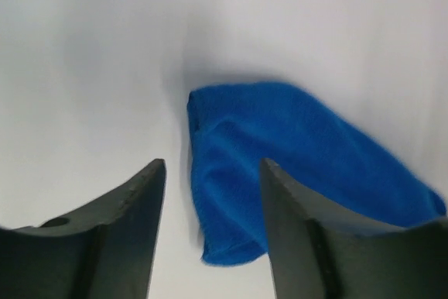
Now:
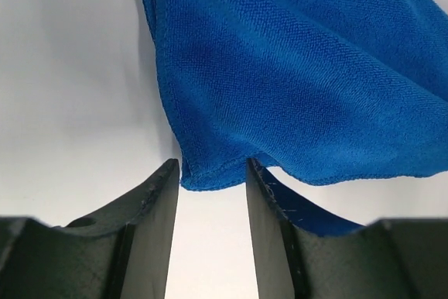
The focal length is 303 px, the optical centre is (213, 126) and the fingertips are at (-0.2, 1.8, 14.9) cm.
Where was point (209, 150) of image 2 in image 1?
[222, 235]
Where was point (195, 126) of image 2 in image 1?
[213, 219]
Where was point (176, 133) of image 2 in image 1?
[200, 223]
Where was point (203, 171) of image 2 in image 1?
[217, 250]
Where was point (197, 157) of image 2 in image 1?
[214, 240]
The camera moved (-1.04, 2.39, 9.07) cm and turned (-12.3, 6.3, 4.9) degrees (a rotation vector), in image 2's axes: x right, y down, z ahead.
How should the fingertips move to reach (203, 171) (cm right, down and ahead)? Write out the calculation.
Same point in image 1: (217, 250)
Lens distortion: small, but there's too little parallax to triangulate reliably
Estimated depth ≈ 17.0 cm
Right of the camera = (x − centre x) × depth ÷ focal length = (203 − 213) × 17.0 ÷ 303 = -0.6 cm
Down from the camera = (y − centre y) × depth ÷ focal length = (171 − 126) × 17.0 ÷ 303 = 2.5 cm
From the fingertips = (right, down, depth) − fingertips = (-0.6, 2.5, 17.0) − (-0.2, 1.8, 14.9) = (-0.4, 0.7, 2.1) cm
Between the fingers? no
